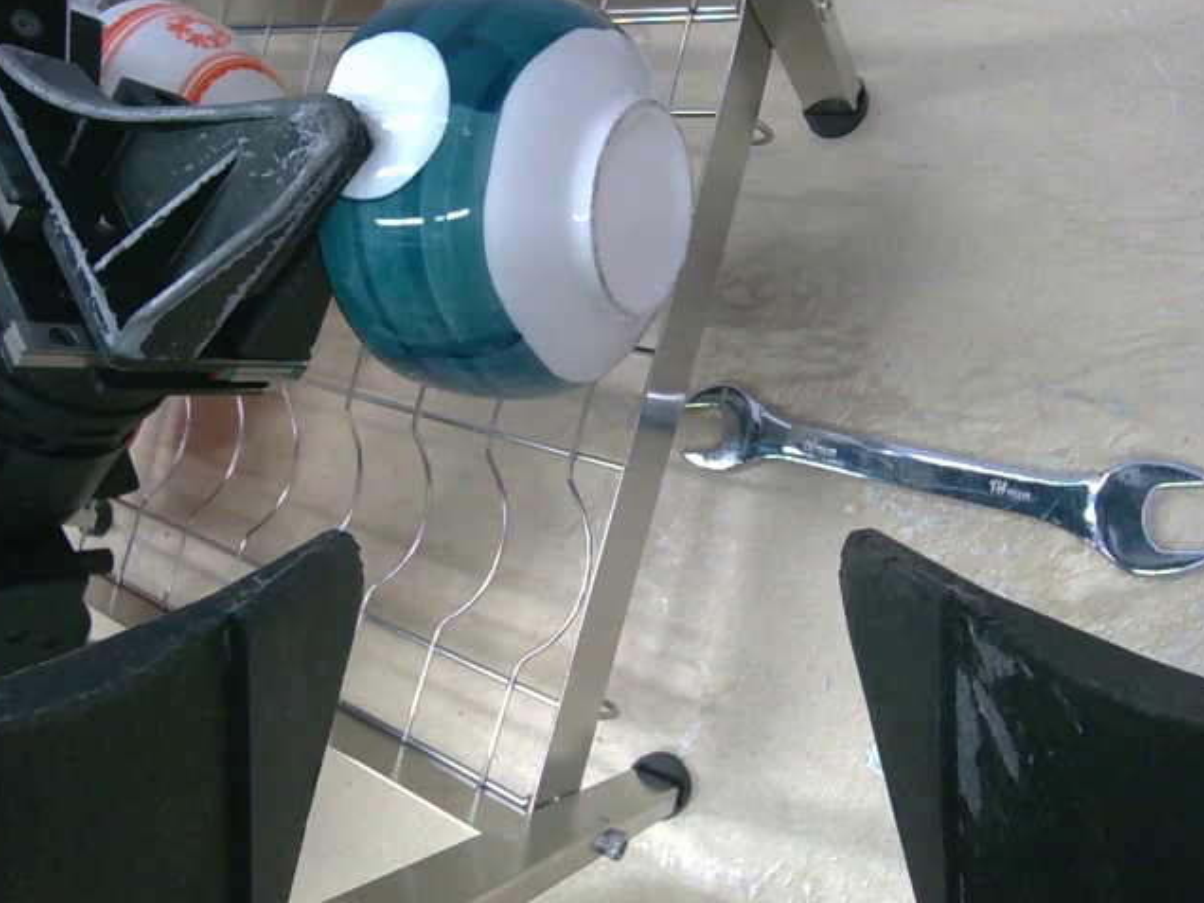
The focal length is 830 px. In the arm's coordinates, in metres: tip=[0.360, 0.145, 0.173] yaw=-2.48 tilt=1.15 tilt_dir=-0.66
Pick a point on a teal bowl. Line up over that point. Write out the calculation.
Teal bowl: at (508, 220)
Spot straight below the gripper: (825, 582)
Error right in the picture ≈ -0.028 m
Error up in the picture ≈ 0.074 m
Picture right, in the arm's axes = (cos(yaw), sin(yaw)) = (cos(-2.48), sin(-2.48)) = (-0.789, -0.614)
Picture up, in the arm's axes = (-sin(yaw), cos(yaw)) = (0.614, -0.789)
Move = error right × picture right + error up × picture up = -0.028 × (-0.789, -0.614) + 0.074 × (0.614, -0.789) = (0.068, -0.041) m
Target = tip + move = (0.360, 0.145) + (0.068, -0.041) = (0.428, 0.104) m
Length of the move = √(0.068² + (-0.041)²) = 0.079 m
Already lined up (within 0.02 m)? 0.079 ≥ 0.02, so no
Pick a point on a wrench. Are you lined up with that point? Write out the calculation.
Wrench: at (1093, 506)
Spot straight below the gripper: (825, 582)
Error right in the picture ≈ 0.084 m
Error up in the picture ≈ 0.020 m
Picture right, in the arm's axes = (cos(yaw), sin(yaw)) = (cos(-2.48), sin(-2.48)) = (-0.789, -0.614)
Picture up, in the arm's axes = (-sin(yaw), cos(yaw)) = (0.614, -0.789)
Move = error right × picture right + error up × picture up = 0.084 × (-0.789, -0.614) + 0.020 × (0.614, -0.789) = (-0.054, -0.067) m
Target = tip + move = (0.360, 0.145) + (-0.054, -0.067) = (0.306, 0.078) m
Length of the move = √((-0.054)² + (-0.067)²) = 0.086 m
Lined up (within 0.02 m)? 0.086 ≥ 0.02, so no
